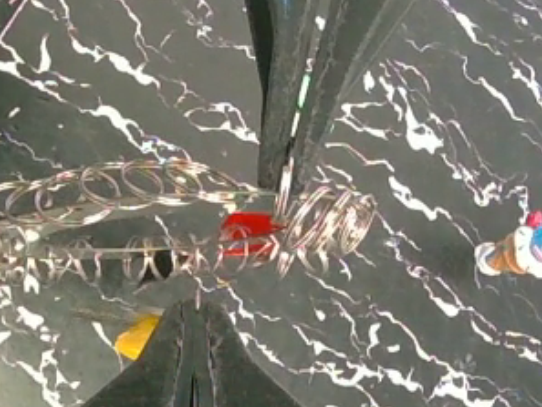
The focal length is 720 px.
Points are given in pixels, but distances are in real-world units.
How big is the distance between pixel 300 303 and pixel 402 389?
104mm

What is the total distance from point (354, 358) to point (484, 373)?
131 millimetres

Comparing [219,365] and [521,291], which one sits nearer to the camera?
[219,365]

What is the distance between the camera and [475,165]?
595 millimetres

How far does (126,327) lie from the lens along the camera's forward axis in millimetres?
386

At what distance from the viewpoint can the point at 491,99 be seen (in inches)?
24.51

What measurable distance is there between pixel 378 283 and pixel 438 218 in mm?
85

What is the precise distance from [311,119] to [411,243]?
1.218ft

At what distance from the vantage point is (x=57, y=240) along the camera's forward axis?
37.3 cm

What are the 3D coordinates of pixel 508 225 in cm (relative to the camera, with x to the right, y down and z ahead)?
(19.3, 1.8, 60.5)

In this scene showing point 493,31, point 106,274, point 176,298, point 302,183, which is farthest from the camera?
point 493,31

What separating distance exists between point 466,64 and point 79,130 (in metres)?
0.352

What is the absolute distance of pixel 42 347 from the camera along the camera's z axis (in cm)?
35.9

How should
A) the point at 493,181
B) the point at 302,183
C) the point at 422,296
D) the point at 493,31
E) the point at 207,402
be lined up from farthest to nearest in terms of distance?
the point at 493,31, the point at 493,181, the point at 422,296, the point at 302,183, the point at 207,402

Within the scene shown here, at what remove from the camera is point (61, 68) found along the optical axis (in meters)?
0.395

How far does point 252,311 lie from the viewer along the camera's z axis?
44.1cm

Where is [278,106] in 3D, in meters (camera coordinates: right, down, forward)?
(0.001, -0.024, 0.179)

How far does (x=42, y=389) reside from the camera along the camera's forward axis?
35.5 cm

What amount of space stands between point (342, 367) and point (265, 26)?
33.1 centimetres

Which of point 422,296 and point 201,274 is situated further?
point 422,296

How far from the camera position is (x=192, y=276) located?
42.0 cm

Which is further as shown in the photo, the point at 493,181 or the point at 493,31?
the point at 493,31

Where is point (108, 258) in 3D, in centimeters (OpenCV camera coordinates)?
(-8.9, 3.0, 38.4)
